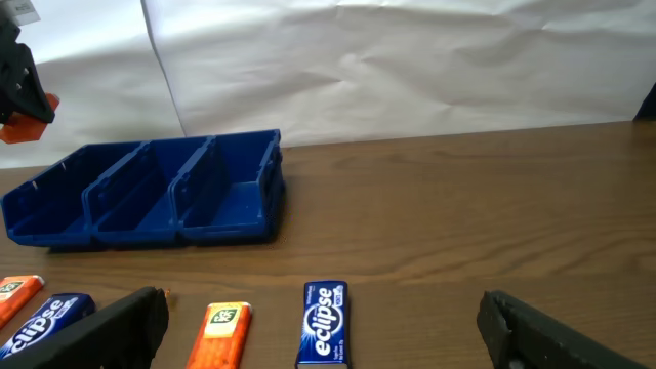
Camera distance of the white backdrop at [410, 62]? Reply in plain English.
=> Approximately 54.3 centimetres.
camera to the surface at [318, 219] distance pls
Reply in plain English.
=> Depth: 42.4 centimetres.
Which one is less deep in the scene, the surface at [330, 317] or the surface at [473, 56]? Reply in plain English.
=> The surface at [330, 317] is nearer.
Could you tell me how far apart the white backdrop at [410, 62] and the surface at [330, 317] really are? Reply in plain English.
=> That's roughly 43.4 centimetres.
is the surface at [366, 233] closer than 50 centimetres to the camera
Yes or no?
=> Yes.
